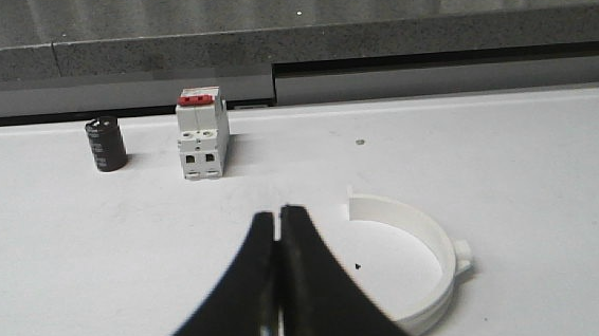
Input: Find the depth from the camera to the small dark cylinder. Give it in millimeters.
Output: 486 millimeters.
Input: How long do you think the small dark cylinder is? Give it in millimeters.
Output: Probably 53 millimeters.
